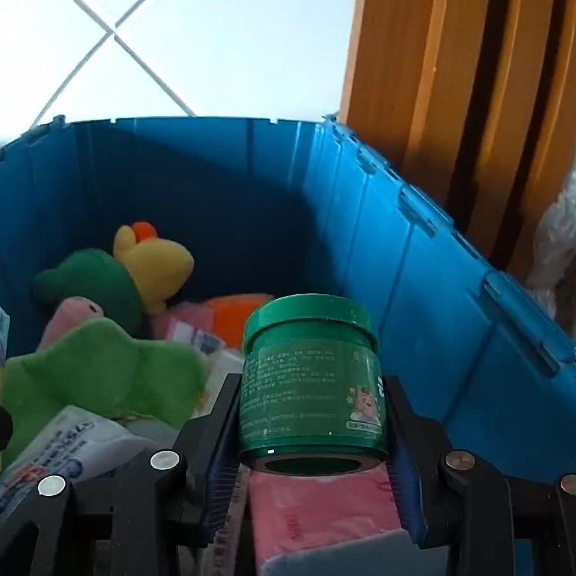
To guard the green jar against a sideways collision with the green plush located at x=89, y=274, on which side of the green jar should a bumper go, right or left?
left
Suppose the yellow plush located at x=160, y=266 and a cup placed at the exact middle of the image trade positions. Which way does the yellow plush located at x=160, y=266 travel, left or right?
right
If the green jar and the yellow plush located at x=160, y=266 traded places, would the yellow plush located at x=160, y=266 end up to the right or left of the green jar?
right
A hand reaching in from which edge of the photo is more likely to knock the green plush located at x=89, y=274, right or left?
left
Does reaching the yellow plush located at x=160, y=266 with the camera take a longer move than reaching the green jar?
yes
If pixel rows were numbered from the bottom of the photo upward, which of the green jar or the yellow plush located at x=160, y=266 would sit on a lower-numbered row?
the green jar
